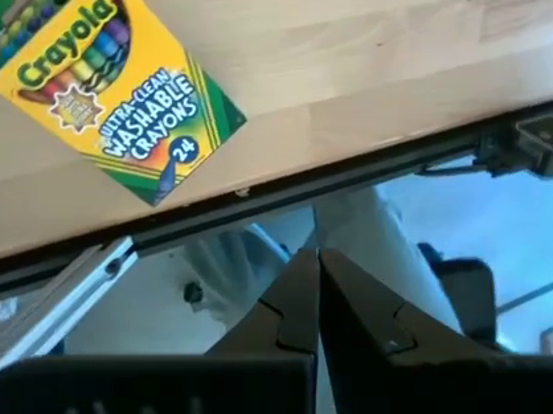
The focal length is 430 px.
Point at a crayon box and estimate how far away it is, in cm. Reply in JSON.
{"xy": [101, 78], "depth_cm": 19.6}
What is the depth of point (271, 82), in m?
0.26
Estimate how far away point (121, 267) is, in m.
0.27
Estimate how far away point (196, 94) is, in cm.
21.7
